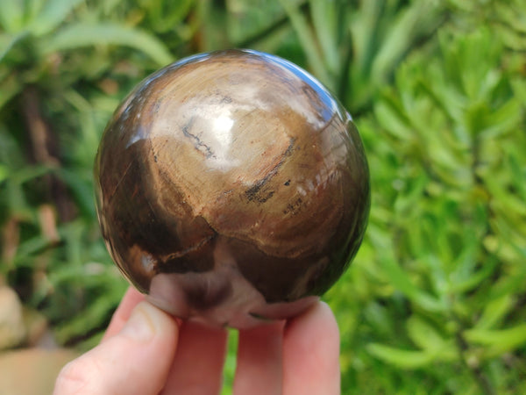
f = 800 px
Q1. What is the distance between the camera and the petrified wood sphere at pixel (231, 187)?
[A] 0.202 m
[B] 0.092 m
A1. A

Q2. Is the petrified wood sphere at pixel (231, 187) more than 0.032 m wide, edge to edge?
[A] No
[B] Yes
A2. B

